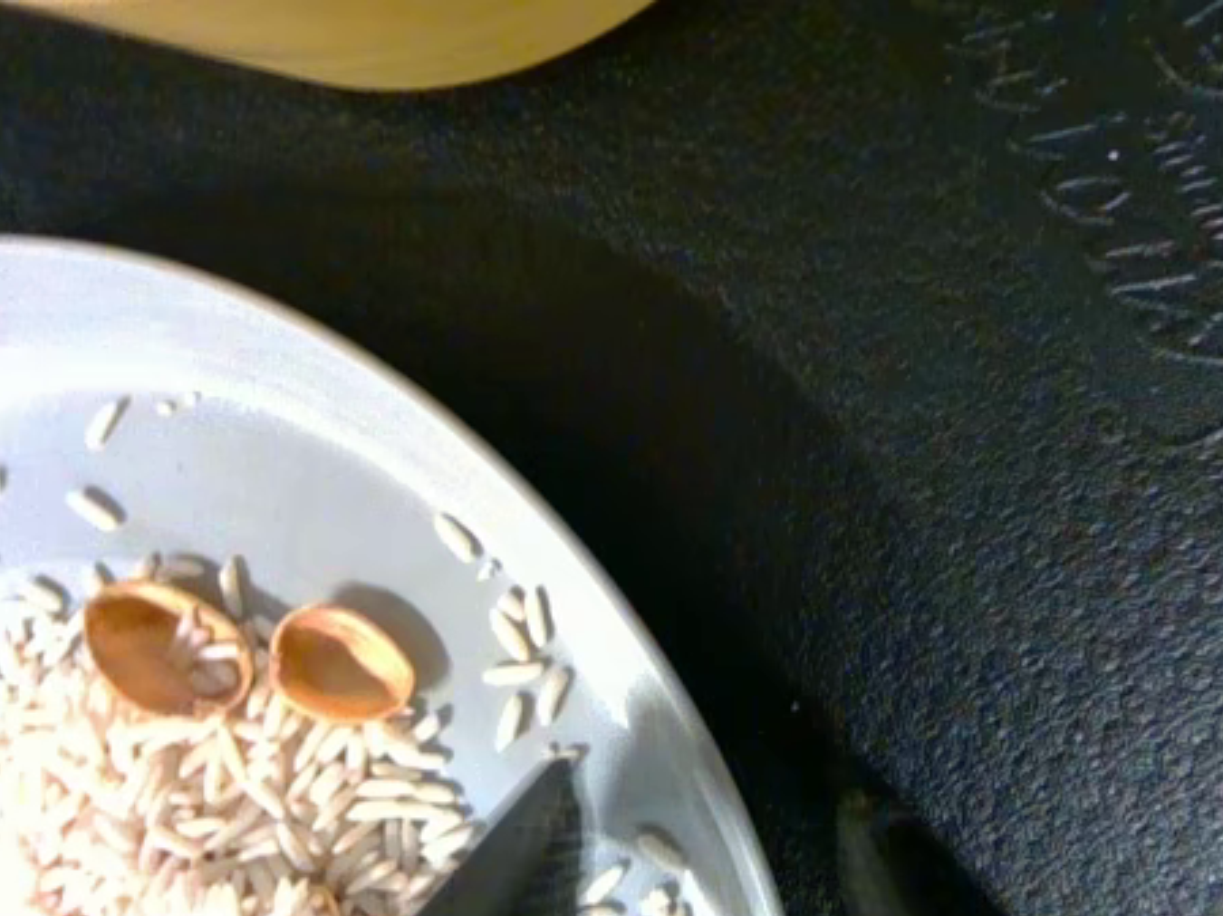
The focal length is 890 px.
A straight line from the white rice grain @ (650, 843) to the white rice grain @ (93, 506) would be 3.2 inches long.
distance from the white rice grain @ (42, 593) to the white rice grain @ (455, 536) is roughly 2.3 inches
